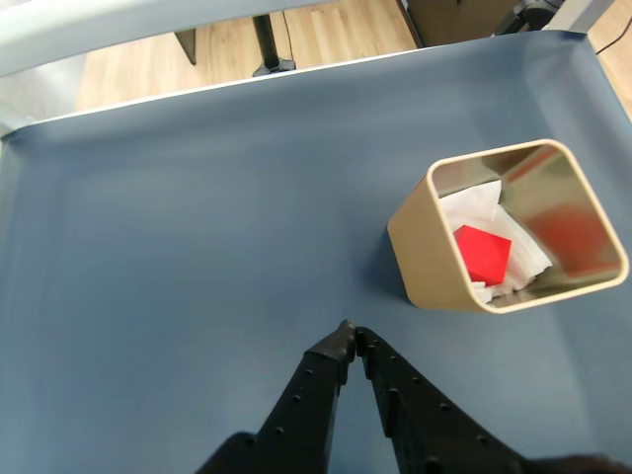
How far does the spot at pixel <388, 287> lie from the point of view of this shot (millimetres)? 223
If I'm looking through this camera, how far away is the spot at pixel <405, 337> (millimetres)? 213
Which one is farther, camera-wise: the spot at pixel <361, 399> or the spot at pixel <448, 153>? spot at pixel <448, 153>
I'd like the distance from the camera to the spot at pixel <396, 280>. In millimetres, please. 225
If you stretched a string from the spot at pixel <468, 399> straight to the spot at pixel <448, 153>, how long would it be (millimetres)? 227
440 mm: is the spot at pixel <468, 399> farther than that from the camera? No
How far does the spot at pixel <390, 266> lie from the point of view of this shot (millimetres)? 228
